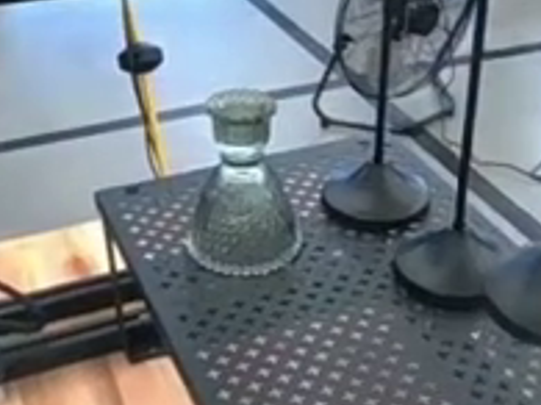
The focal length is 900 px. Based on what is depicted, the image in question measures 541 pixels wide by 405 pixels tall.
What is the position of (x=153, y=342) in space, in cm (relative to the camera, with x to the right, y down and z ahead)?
(-8.8, 10.6, 67.3)

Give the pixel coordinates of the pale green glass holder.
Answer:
(242, 190)

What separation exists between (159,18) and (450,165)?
149.1 cm

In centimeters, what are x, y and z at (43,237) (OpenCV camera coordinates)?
(-20.2, 3.2, 79.9)

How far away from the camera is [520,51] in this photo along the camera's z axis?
333.9cm

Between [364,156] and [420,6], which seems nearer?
[364,156]

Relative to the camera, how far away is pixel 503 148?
2.73 metres

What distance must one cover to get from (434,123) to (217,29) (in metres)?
1.03

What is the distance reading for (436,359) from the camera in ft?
1.49

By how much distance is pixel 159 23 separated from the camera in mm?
3576

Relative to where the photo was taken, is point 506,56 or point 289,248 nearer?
point 289,248

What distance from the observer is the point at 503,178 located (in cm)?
256.8

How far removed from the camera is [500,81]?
314.3 cm

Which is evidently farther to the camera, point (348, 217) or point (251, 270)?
point (348, 217)

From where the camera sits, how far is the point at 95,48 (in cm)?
338.4

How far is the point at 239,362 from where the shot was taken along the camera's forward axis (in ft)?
1.49

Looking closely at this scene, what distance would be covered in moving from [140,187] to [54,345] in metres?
0.14

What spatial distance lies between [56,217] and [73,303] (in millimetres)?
1760
